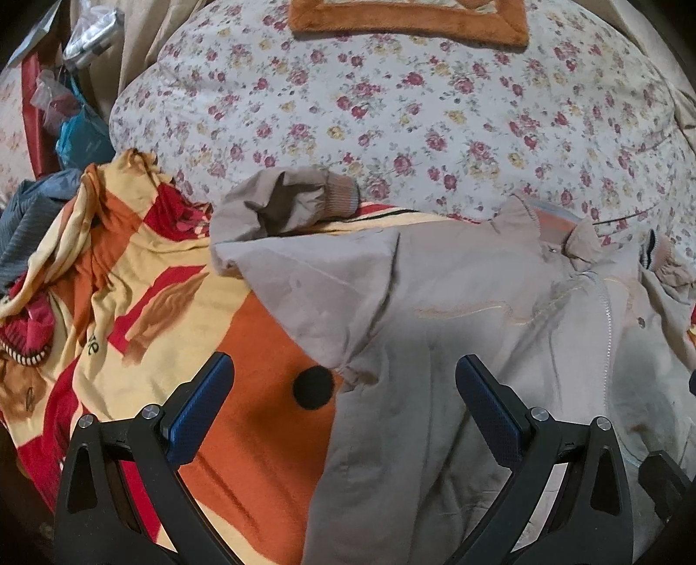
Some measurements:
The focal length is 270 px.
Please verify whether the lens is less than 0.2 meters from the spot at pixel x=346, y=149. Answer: no
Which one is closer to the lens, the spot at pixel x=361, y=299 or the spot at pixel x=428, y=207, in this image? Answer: the spot at pixel x=361, y=299
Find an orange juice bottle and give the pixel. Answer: This image doesn't seem to have an orange juice bottle in it.
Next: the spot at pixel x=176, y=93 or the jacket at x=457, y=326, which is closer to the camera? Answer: the jacket at x=457, y=326
